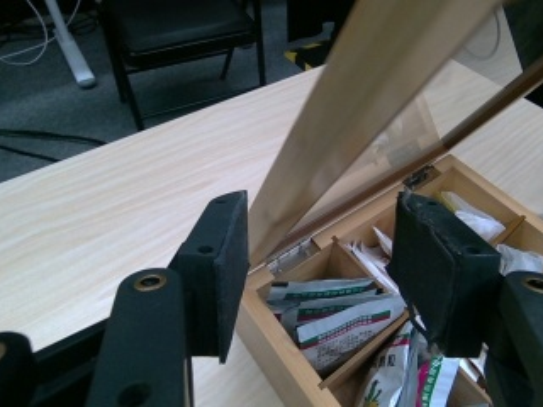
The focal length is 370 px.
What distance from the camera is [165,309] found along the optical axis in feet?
0.206

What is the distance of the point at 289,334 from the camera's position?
8.97 inches

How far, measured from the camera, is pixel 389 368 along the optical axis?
21.2 centimetres

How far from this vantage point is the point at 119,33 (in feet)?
3.318

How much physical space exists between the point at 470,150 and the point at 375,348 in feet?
1.015

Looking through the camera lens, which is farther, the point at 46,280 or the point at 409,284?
the point at 46,280

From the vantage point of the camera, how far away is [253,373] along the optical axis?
0.886 ft

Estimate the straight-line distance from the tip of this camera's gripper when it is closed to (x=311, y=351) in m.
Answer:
0.129

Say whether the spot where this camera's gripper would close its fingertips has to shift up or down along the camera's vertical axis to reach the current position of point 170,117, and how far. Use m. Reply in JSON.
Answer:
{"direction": "up", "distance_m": 0.326}

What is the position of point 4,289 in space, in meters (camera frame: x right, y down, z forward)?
(-0.216, 0.070, 0.309)

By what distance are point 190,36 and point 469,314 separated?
1.092 m

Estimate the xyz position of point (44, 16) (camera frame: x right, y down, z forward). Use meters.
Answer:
(-1.065, -0.885, 1.787)

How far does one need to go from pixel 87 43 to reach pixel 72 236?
1.729 meters

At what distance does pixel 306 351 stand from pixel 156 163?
27.4 cm

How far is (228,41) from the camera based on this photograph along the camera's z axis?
3.487 feet

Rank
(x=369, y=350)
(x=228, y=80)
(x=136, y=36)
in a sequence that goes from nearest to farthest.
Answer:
(x=369, y=350), (x=136, y=36), (x=228, y=80)

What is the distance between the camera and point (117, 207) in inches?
14.37

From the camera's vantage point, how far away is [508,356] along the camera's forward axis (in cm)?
6.6

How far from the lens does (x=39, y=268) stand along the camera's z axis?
1.054 ft

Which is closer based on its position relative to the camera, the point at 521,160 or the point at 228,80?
the point at 521,160

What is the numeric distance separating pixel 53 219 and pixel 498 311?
377 millimetres

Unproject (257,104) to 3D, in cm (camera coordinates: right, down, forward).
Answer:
(-1.8, -12.9, 48.2)

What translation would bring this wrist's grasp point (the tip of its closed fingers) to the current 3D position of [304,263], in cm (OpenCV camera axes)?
(0.7, 3.3, 13.7)

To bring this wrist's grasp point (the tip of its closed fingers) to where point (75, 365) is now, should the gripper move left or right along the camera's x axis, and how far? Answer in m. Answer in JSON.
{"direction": "left", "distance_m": 0.049}

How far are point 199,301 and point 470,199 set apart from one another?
29.5 cm

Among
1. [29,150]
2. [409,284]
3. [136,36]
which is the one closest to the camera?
[409,284]

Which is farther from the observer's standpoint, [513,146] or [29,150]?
[29,150]
